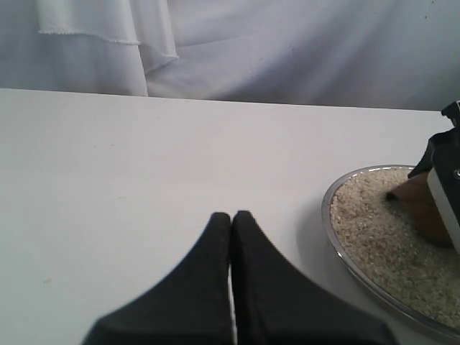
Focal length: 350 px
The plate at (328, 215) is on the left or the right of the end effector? Going by the photo, right.
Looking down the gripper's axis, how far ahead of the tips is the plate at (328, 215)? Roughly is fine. 0.21 m in the pointing direction.
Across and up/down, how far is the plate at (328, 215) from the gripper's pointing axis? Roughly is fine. Shift 0.10 m right and 0.11 m down.
